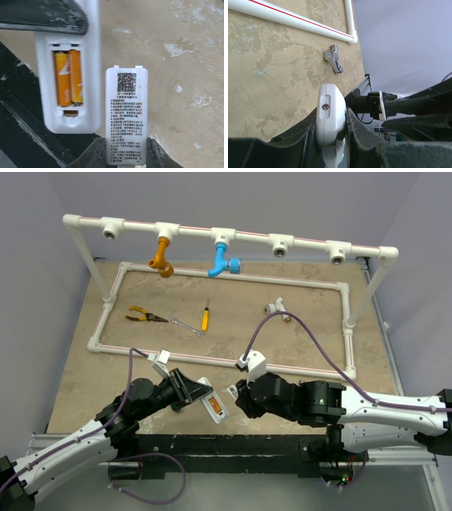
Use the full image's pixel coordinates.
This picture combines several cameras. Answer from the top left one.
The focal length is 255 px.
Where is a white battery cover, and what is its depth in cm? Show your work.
Location: (126, 114)
Endpoints: (106, 119), (147, 119)
Span in the image = 147 - 106 = 41 px
Actual span ≈ 2.3 cm
Distance from the camera = focal length × actual span / span in the image = 255 × 2.3 / 41 = 14.3 cm
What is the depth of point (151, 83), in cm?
31.1
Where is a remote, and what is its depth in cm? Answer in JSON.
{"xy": [68, 49], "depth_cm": 18.5}
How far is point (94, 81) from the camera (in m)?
0.199
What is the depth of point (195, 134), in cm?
29.9
